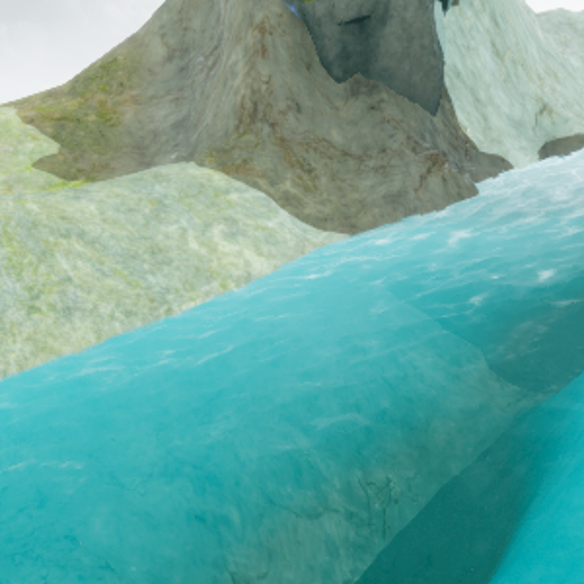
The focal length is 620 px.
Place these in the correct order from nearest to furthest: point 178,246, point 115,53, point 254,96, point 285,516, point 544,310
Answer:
point 285,516 → point 178,246 → point 544,310 → point 254,96 → point 115,53

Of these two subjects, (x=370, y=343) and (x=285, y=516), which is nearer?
(x=285, y=516)

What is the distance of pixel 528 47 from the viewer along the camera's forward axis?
3359cm

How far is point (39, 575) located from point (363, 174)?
58.7 ft

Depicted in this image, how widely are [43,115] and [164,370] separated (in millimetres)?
19231

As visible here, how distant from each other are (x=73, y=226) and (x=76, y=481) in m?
8.07

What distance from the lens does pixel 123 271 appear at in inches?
728

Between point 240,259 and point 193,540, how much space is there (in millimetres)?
9277

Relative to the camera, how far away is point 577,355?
20927mm

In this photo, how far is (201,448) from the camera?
1455cm

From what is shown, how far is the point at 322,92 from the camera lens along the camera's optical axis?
26833mm

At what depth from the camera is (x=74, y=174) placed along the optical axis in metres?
27.5

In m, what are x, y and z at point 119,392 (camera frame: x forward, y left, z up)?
(15.68, 4.13, -2.54)

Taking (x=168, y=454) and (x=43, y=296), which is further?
(x=43, y=296)

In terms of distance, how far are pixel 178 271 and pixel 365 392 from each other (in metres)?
6.54

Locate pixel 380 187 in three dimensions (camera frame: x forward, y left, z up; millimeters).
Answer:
(23777, -3411, 3755)

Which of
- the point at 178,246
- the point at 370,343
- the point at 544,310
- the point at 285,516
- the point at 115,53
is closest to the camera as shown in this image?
the point at 285,516

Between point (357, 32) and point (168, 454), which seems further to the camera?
point (357, 32)

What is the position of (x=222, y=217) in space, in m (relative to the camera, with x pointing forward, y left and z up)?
(21.60, 2.15, 2.32)

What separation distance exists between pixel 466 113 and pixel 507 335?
11900 mm

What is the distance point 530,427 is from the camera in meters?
14.8

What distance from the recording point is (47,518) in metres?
12.8

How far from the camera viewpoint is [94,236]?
1916 cm
